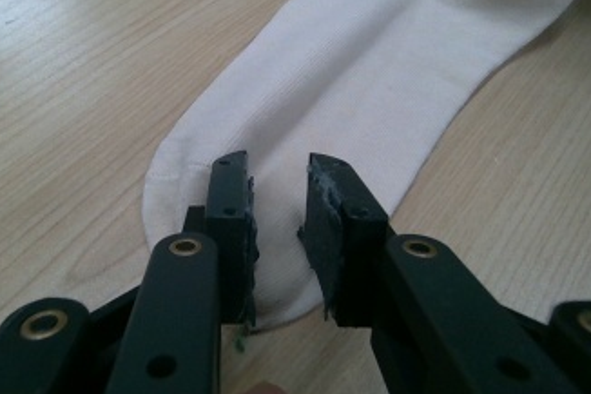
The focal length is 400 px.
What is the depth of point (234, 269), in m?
0.08
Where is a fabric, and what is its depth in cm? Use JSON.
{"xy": [350, 84], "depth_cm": 12.7}
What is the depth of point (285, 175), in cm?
10.3
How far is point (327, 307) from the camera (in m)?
0.08
